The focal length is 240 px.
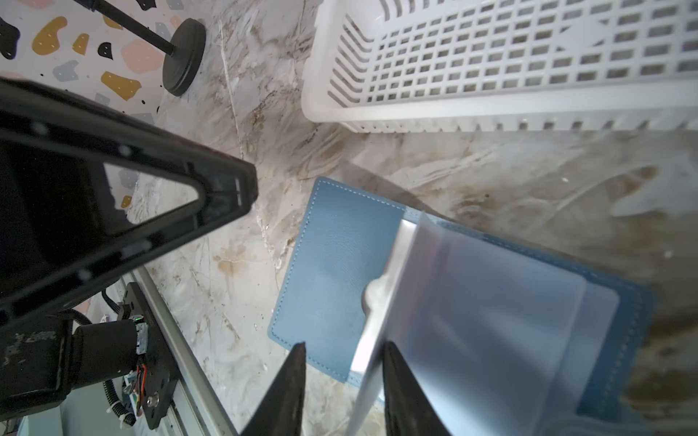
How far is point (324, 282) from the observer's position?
15.1cm

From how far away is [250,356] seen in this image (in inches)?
8.31

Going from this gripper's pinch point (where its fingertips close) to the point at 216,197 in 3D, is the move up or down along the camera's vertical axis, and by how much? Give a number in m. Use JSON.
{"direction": "up", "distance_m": 0.056}

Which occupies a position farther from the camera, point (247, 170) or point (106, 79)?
point (106, 79)

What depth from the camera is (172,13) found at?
0.480 metres

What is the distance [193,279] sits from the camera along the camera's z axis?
287 mm

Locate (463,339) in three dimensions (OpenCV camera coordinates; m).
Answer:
(0.057, 0.055, 0.117)

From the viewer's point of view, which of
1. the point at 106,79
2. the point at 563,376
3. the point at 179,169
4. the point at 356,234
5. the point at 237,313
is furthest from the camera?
the point at 106,79

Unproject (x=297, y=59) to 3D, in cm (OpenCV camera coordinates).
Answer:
(-4.5, -14.3, 23.7)

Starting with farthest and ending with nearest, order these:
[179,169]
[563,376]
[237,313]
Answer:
[237,313] → [563,376] → [179,169]

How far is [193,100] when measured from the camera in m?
0.368

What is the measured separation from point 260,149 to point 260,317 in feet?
0.492

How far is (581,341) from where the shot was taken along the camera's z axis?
96mm

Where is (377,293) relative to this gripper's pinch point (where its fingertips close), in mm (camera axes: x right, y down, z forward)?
(20, -10, 44)

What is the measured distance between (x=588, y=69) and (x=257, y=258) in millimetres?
241

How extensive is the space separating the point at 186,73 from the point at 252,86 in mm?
176

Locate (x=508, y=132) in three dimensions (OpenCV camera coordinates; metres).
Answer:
(0.084, -0.040, 0.126)

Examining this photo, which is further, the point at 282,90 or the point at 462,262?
the point at 282,90

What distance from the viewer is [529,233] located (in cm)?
11.4

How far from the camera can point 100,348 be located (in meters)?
0.278

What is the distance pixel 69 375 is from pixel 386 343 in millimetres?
360

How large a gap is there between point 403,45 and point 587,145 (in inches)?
4.66

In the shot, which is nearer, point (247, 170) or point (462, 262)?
point (247, 170)

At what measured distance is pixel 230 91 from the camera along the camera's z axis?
30.4 cm

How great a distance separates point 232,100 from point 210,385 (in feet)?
0.963

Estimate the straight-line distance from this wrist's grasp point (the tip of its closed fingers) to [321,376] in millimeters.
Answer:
91

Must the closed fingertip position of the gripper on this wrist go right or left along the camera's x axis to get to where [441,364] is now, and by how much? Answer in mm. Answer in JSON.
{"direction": "right", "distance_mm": 49}
